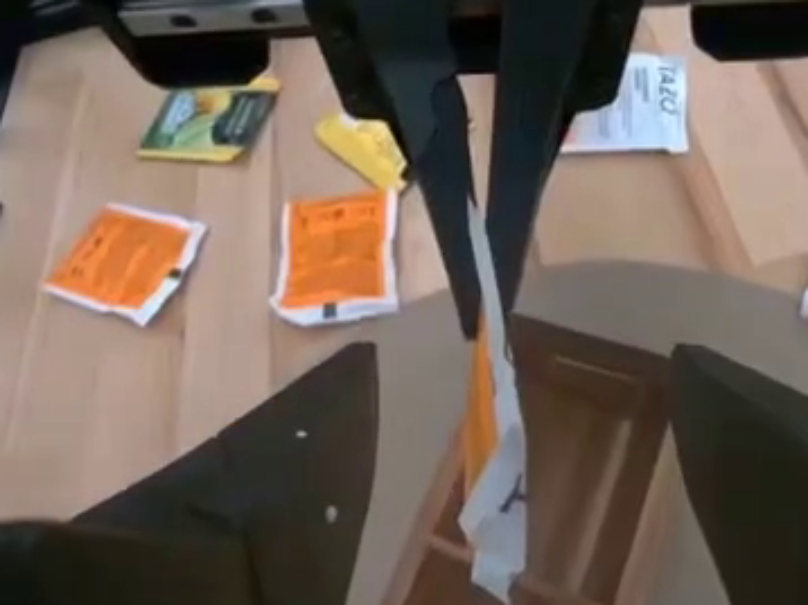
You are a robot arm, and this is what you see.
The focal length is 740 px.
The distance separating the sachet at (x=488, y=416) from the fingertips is 2 cm.
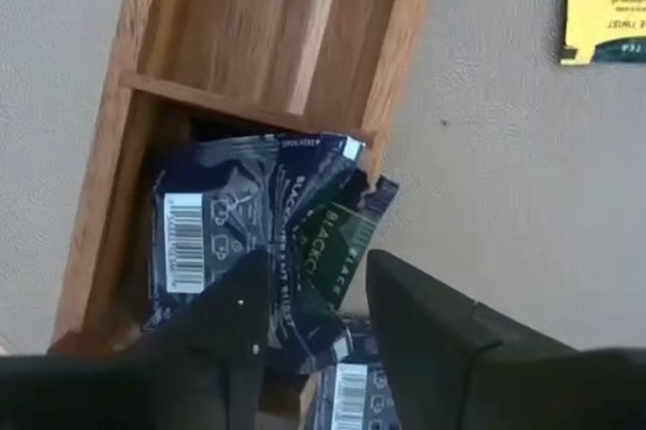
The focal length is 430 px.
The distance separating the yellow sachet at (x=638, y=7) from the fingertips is 16 cm.
